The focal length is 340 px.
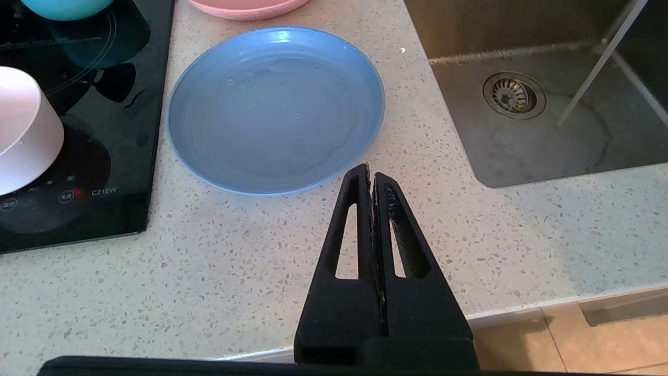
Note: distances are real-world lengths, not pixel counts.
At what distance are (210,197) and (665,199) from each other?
411 mm

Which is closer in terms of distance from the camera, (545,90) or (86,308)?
(86,308)

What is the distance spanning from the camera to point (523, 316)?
0.268 metres

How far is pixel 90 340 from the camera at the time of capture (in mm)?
256

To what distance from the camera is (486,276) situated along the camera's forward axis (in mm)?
273

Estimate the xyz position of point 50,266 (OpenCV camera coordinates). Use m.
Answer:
(-0.242, 0.063, 0.284)

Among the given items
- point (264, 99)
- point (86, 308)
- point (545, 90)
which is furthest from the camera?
point (545, 90)

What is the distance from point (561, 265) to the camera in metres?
0.276

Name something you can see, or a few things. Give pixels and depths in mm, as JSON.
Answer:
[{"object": "grey-blue plate", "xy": [275, 110], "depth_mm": 360}, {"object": "pale pink bowl", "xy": [23, 136], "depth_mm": 290}]

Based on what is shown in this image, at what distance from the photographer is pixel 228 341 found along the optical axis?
0.254 metres

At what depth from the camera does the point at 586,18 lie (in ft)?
2.190

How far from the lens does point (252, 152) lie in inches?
13.13

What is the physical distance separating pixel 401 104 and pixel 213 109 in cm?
19.9

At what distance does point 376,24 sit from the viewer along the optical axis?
427 mm

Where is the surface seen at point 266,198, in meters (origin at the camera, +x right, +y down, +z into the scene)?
(-0.063, 0.005, 0.312)

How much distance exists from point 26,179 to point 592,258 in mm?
504

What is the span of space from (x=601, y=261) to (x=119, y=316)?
0.392 m

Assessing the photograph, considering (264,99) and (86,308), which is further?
(264,99)
